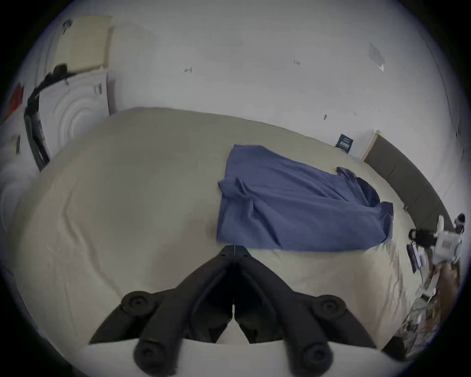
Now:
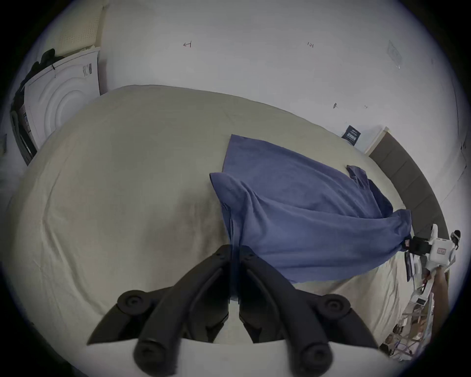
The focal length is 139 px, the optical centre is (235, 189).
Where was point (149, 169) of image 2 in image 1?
[165, 175]
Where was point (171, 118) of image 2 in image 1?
[179, 136]
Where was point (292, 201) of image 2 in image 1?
[283, 196]
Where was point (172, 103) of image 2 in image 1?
[178, 123]
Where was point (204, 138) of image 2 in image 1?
[209, 152]
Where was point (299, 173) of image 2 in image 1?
[289, 176]
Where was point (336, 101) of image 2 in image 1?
[325, 113]
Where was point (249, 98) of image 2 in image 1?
[246, 118]
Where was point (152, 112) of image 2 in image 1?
[162, 131]
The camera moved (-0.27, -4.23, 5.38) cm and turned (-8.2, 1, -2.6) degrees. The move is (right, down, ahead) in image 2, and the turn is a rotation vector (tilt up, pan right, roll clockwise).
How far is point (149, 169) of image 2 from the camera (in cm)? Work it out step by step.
Match in image 1: (165, 175)
Lens distortion: too large to triangulate
Depth by eye ≈ 21.6 cm
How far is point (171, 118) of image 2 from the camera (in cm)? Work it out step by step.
Match in image 1: (179, 136)
Lens distortion: too large to triangulate
Depth by eye ≈ 34.4 cm
